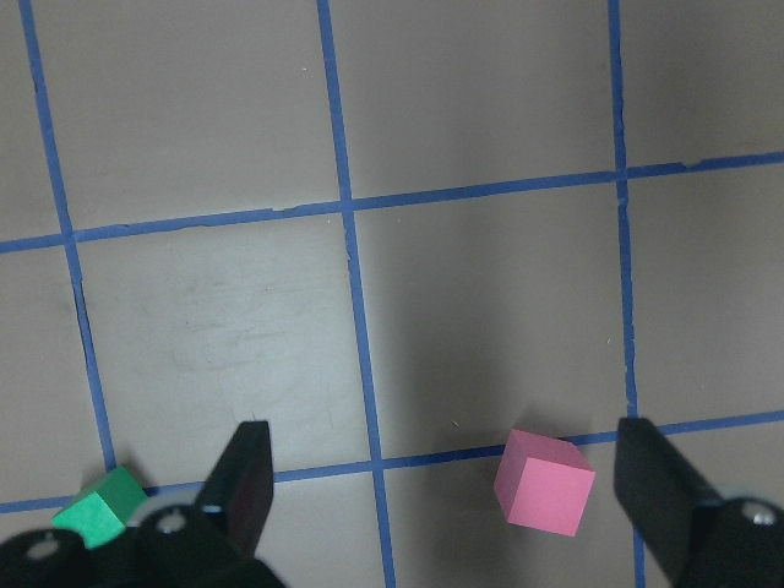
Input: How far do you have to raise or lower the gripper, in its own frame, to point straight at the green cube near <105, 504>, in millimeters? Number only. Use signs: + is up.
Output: -199
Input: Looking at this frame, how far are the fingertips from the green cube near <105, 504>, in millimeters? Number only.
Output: 428
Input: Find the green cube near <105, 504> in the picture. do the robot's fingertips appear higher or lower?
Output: higher
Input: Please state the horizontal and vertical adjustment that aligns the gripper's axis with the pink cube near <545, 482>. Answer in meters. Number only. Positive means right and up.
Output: +0.101, -0.180
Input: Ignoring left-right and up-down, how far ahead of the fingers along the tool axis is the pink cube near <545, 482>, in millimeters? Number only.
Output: 286
